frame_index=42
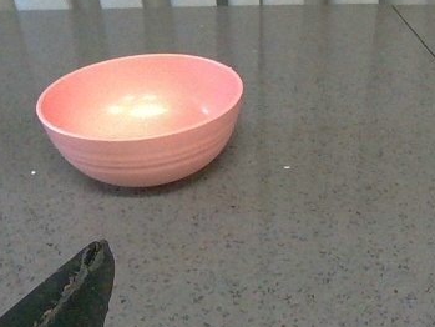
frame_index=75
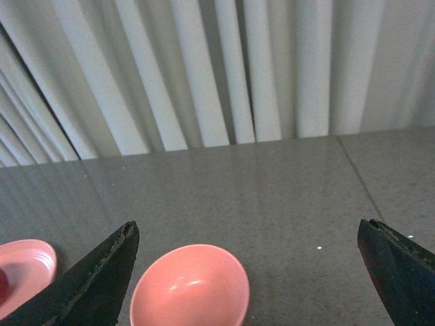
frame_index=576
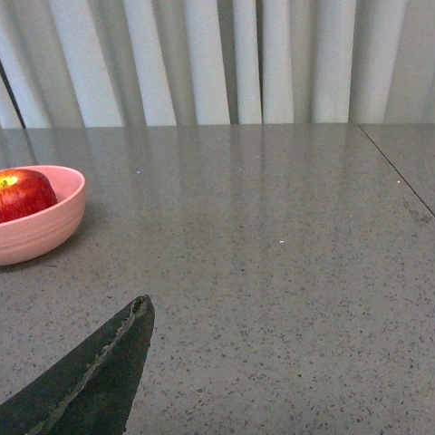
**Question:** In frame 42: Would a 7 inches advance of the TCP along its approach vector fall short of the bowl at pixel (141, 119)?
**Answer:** Yes.

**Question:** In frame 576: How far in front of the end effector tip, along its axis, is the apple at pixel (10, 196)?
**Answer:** ~7.8 inches.

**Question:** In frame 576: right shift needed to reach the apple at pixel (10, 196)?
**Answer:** No.

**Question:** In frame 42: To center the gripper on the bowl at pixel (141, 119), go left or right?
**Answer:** Left.

